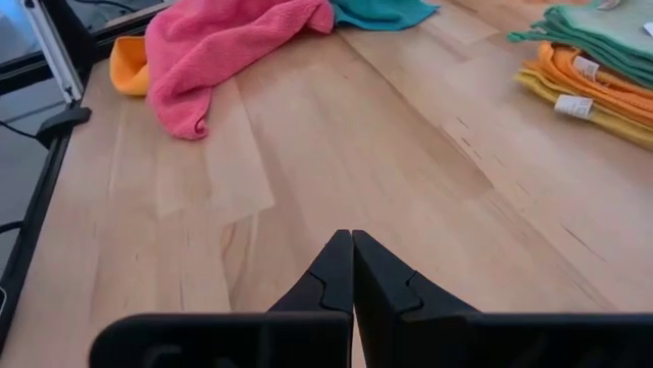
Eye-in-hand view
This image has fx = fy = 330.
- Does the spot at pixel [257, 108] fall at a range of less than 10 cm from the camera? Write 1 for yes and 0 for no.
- 0
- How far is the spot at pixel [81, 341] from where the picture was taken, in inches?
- It's about 7.9 in away.
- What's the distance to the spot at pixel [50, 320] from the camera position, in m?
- Depth: 0.216 m.
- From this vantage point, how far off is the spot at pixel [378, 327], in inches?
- It's about 2.9 in away.
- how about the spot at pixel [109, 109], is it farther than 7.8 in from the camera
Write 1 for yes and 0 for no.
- 1
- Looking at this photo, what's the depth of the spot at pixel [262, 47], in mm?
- Its depth is about 384 mm.
